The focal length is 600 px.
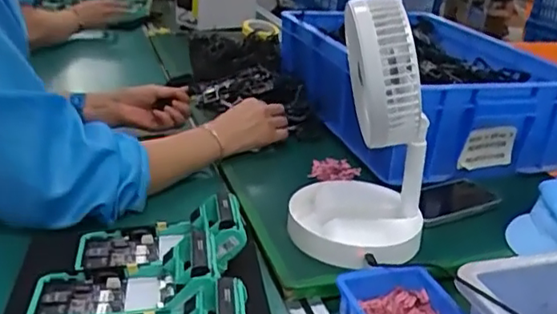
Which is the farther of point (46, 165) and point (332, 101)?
point (332, 101)

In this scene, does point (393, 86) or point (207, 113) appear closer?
point (393, 86)

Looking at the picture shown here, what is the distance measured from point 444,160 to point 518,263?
26.3cm

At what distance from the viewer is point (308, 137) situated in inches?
37.50

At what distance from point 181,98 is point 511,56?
0.533 m

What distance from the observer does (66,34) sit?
1.288m

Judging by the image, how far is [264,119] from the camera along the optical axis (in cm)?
86.8

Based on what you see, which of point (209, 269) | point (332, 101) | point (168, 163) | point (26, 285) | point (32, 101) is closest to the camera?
point (209, 269)

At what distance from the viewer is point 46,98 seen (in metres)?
0.619

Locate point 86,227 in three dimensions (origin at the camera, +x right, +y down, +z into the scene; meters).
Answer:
(-0.220, 0.081, 0.698)

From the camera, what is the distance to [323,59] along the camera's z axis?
36.31 inches

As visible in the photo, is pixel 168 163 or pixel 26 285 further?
pixel 168 163

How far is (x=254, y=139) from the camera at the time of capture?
0.876 metres

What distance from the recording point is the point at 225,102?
3.277 feet

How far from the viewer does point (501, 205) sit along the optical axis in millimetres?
775

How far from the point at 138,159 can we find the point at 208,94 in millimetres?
321

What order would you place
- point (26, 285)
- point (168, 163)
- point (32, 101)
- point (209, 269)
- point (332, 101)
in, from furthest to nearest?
1. point (332, 101)
2. point (168, 163)
3. point (26, 285)
4. point (32, 101)
5. point (209, 269)

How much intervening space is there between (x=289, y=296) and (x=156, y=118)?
0.424m

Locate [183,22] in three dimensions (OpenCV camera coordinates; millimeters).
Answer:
(-210, -300, 1324)

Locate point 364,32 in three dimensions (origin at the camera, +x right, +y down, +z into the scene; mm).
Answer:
(77, -112, 528)

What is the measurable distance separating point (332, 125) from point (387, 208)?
0.953 ft

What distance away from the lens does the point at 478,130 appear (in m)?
0.779

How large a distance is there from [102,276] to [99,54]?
0.754m
